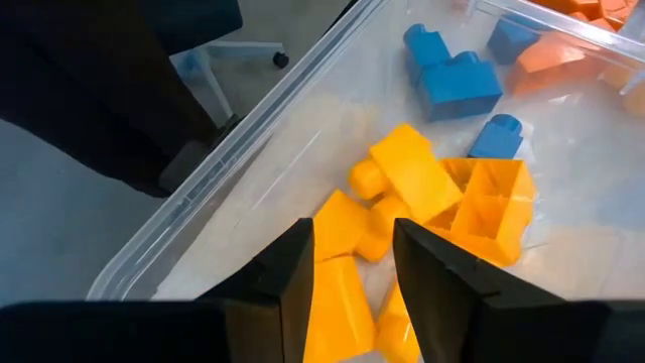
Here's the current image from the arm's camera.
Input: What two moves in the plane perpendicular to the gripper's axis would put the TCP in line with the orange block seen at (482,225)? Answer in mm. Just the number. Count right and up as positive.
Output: [95, -47]
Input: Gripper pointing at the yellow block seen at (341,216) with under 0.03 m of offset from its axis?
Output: no
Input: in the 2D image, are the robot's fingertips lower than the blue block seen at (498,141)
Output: yes
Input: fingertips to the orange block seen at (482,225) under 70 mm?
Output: no
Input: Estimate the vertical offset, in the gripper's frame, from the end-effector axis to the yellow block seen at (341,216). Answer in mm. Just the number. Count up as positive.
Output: -62
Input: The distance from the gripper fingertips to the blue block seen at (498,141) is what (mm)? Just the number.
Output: 222
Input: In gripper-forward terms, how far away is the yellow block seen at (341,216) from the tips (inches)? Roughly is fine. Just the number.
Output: 5
